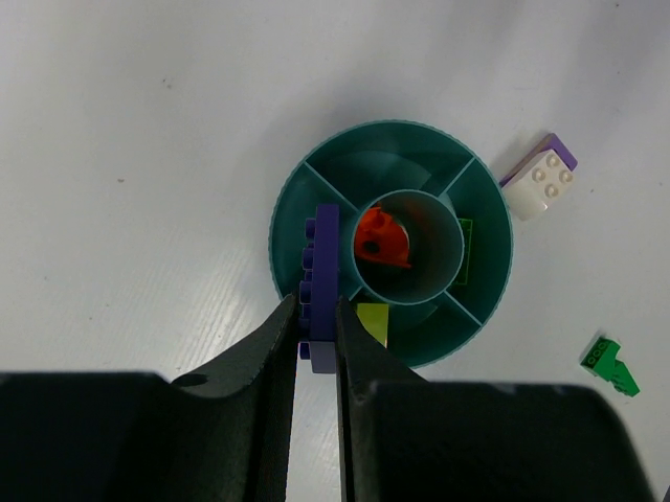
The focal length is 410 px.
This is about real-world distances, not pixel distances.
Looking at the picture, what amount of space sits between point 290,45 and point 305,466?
0.34m

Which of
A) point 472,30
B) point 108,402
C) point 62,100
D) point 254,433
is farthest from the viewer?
point 472,30

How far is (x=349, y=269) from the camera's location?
0.757 feet

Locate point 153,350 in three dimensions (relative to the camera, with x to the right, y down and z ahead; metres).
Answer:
(-0.140, 0.076, 0.318)

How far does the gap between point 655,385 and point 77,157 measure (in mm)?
530

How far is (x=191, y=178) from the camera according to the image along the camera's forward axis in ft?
1.04

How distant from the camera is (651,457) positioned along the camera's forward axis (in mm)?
375

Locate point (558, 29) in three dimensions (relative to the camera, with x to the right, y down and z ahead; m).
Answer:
(0.193, -0.192, 0.347)

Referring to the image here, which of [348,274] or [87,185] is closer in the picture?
[348,274]

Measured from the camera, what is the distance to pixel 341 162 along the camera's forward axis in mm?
308

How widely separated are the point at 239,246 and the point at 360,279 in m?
0.14

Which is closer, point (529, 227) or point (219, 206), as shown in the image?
point (219, 206)

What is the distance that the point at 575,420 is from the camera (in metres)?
0.03

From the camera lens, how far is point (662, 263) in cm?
36.8

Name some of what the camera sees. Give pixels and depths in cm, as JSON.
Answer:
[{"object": "flat purple lego", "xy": [320, 274], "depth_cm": 15.4}, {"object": "orange-red lego", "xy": [380, 238], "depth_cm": 29.3}]

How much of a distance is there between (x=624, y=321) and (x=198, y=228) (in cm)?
37.9

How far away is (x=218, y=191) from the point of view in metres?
0.32

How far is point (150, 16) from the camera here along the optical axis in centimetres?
30.8
